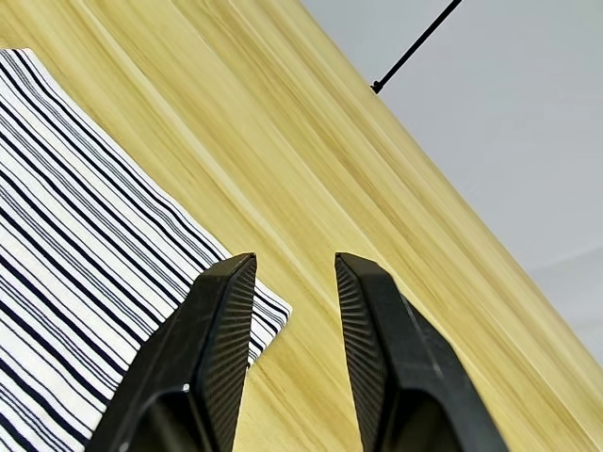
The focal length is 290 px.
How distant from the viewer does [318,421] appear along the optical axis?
228mm

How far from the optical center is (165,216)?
9.23 inches

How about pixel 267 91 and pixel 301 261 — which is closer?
pixel 301 261

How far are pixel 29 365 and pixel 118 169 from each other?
0.487ft

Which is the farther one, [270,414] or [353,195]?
[353,195]

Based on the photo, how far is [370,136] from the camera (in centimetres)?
53.8

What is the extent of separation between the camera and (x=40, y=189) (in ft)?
0.635

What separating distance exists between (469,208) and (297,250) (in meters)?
0.541

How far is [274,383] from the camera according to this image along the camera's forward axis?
22.2 cm

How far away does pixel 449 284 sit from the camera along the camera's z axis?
1.465ft

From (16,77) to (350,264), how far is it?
0.304 meters

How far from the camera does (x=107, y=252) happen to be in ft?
0.653

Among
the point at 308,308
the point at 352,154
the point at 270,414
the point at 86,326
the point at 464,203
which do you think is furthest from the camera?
the point at 464,203

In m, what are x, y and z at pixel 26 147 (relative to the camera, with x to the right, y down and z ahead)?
(-0.194, -0.068, 0.201)

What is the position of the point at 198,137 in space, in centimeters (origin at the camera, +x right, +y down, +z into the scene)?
(-10.5, -10.8, 29.5)

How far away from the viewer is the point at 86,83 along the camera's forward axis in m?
0.251

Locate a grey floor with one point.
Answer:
(527, 142)

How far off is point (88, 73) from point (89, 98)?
0.031 metres
